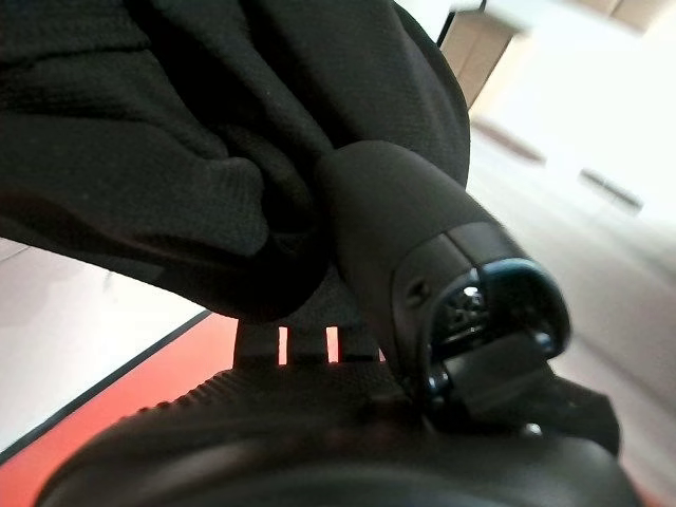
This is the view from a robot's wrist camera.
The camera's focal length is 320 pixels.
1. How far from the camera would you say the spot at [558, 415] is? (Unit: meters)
0.050 m
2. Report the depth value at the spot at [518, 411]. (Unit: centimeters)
5.0 cm
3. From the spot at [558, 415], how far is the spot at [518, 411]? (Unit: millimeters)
7 mm
